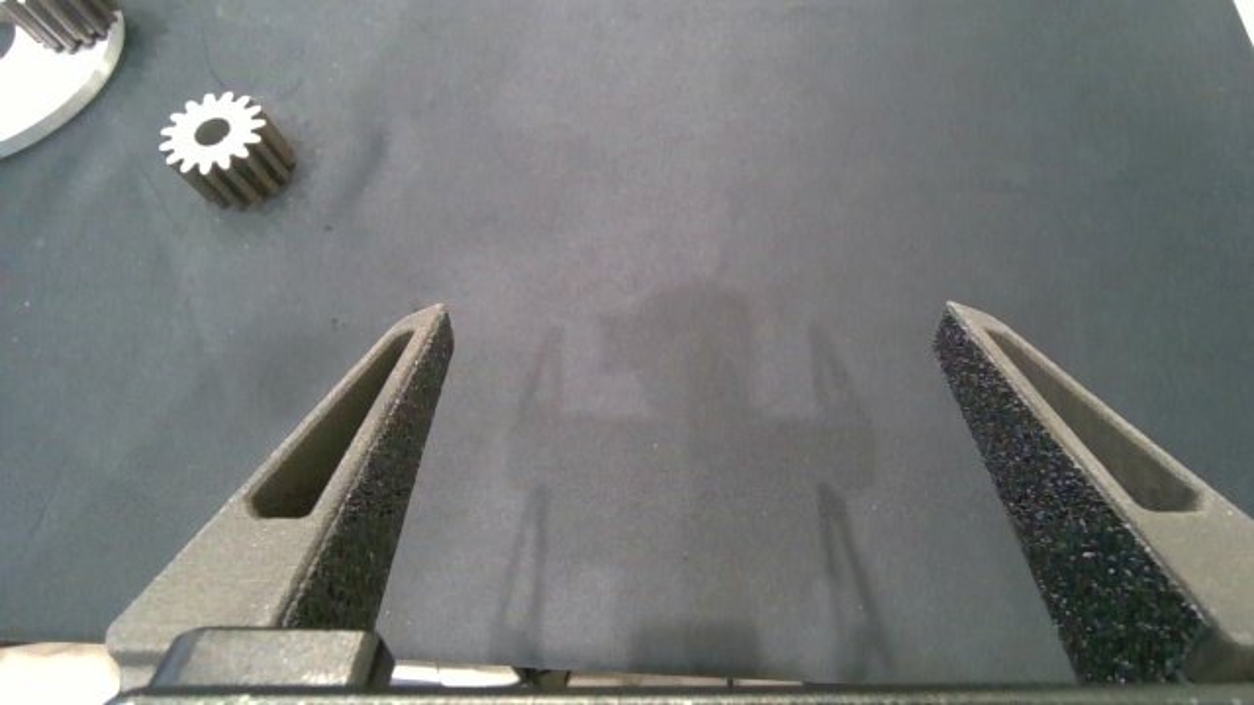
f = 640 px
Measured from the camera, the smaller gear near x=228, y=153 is 10 in away.
